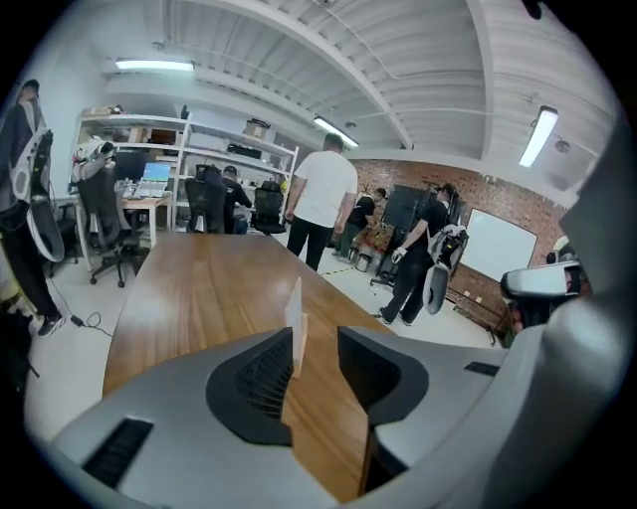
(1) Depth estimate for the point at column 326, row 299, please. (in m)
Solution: 0.448 m
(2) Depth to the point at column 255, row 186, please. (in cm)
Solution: 262.7 cm
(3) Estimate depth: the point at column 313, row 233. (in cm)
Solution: 144.8 cm
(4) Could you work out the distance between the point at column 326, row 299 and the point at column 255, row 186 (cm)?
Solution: 284.6 cm
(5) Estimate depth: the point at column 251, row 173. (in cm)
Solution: 361.1 cm
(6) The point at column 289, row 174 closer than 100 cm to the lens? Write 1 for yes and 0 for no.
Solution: 0
